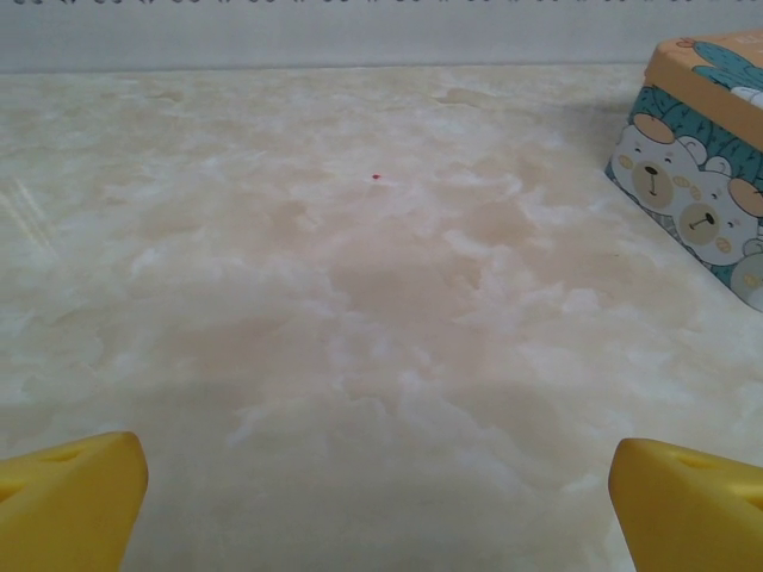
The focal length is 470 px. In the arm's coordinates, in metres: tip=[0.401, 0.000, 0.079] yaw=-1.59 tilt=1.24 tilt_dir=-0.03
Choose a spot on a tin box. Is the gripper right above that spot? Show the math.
Tin box: at (703, 156)
Going straight down, the gripper lands at: (367, 557)
Error right in the picture ≈ 0.152 m
Error up in the picture ≈ 0.158 m
Picture right, in the arm's axes = (cos(yaw), sin(yaw)) = (cos(-1.59), sin(-1.59)) = (-0.019, -1.000)
Picture up, in the arm's axes = (-sin(yaw), cos(yaw)) = (1.000, -0.019)
Move = error right · picture right + error up · picture up = 0.152 · (-0.019, -1.000) + 0.158 · (1.000, -0.019) = (0.155, -0.155) m
New position = tip + move = (0.401, 0.000) + (0.155, -0.155) = (0.556, -0.155) m
Length of the move = √(0.155² + (-0.155)²) = 0.219 m
Lined up (within 0.02 m)? 0.219 ≥ 0.02, so no
